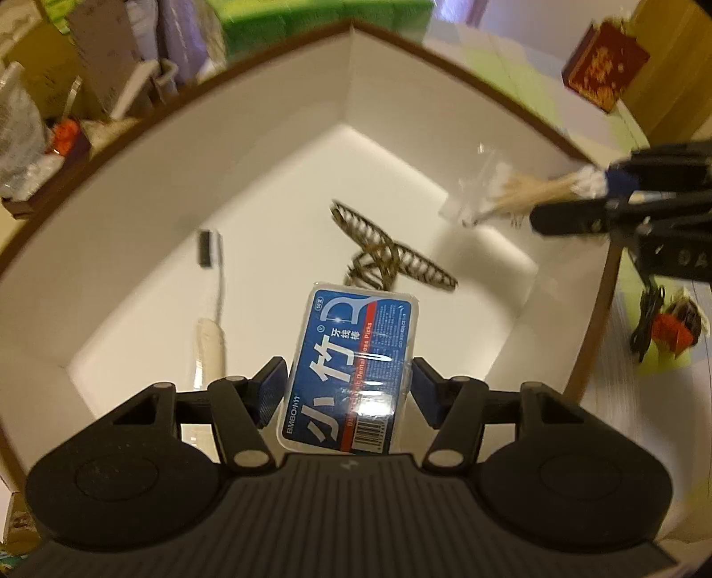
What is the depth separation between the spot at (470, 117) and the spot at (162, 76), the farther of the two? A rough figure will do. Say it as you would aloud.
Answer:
Thirty-two inches
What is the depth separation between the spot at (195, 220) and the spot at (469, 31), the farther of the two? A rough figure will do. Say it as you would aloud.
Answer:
Nine inches
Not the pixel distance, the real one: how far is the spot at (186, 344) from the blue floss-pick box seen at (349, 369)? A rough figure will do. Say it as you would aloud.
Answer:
Five inches
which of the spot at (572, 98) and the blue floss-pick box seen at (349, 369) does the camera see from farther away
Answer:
The spot at (572, 98)
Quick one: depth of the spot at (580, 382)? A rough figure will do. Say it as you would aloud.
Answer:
Four inches
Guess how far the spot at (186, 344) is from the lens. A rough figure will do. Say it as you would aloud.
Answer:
Eight inches
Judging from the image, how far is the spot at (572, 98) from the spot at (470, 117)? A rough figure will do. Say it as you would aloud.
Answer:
Sixteen inches
